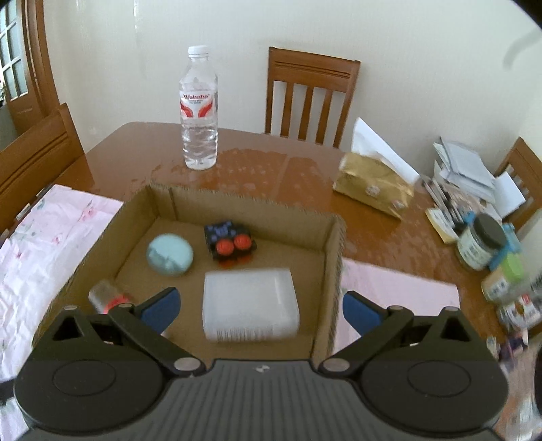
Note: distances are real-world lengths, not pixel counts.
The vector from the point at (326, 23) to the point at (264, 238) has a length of 993 millimetres.
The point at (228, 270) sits 289 millimetres from the camera.
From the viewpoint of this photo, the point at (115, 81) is 1136 millimetres away.
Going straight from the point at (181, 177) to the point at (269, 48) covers 807 millimetres.
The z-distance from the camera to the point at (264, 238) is 319 millimetres.
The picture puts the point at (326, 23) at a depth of 740 millimetres.
